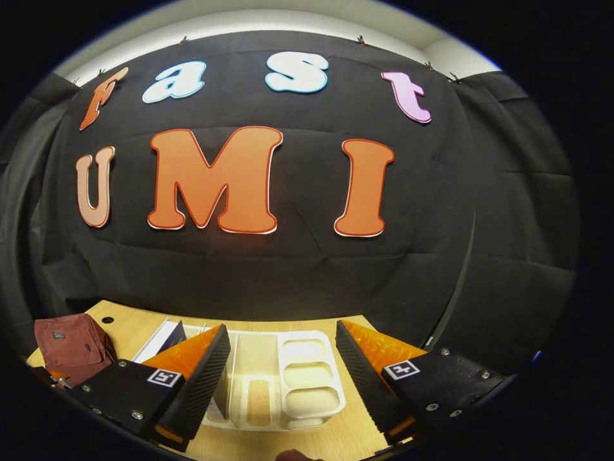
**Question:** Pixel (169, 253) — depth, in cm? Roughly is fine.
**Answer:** Its depth is about 17 cm.

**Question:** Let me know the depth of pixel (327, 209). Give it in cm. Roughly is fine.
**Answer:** Its depth is about 18 cm.

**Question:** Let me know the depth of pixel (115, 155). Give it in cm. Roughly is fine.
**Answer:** Depth: 13 cm.

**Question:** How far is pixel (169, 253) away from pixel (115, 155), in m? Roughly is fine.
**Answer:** Close to 0.14 m.

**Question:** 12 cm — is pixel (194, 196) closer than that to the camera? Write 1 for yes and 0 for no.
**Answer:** 0

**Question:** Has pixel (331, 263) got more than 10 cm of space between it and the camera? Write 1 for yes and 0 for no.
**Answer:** 1

